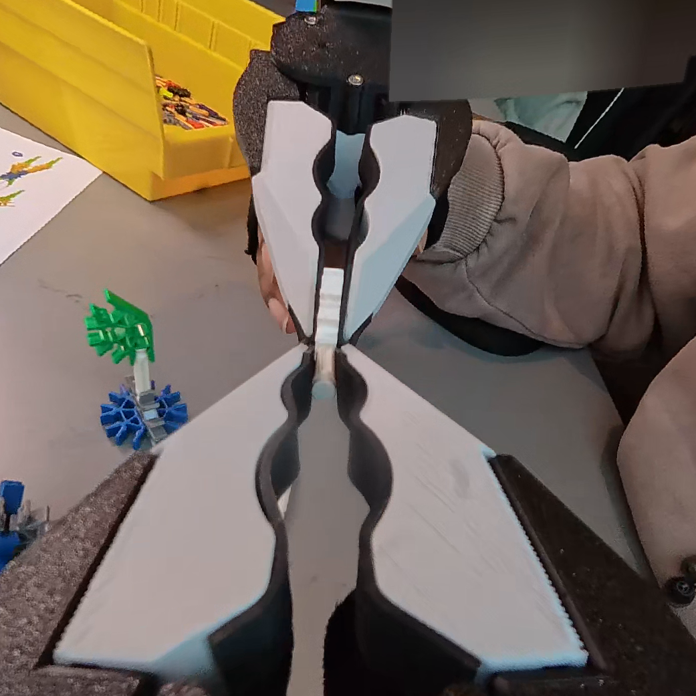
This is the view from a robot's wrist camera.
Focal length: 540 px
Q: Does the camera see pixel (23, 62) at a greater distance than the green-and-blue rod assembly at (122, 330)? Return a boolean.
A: True
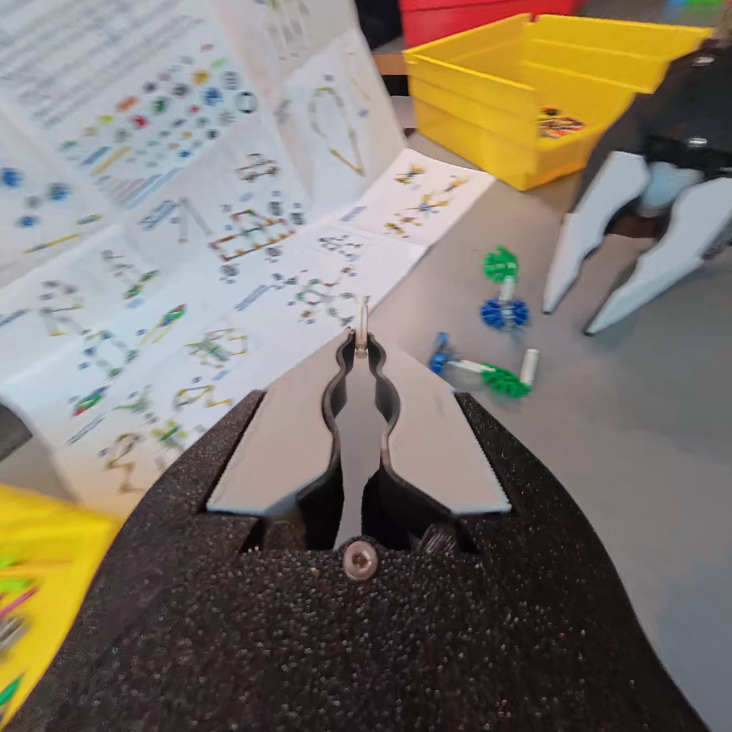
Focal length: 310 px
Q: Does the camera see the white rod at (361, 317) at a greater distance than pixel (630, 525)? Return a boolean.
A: False
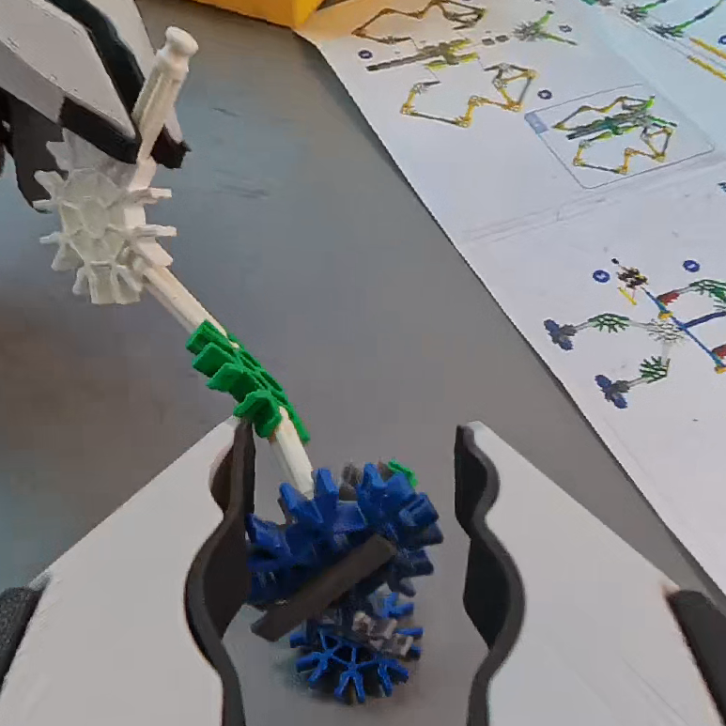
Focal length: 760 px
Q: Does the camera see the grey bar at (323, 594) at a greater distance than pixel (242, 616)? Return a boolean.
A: False
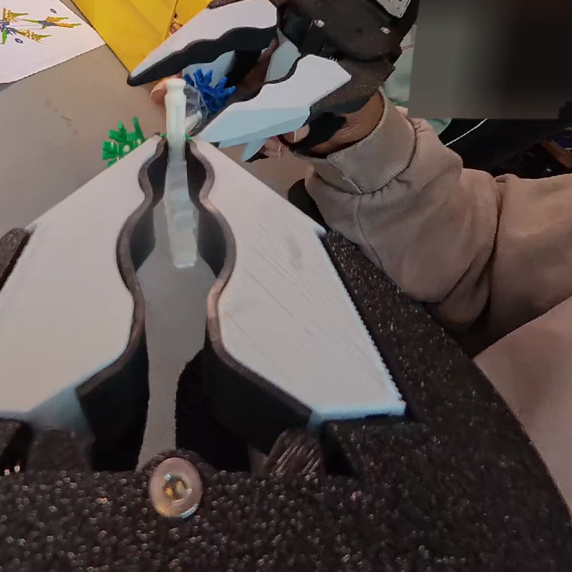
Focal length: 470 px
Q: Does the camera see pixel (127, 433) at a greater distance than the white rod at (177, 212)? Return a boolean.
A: True
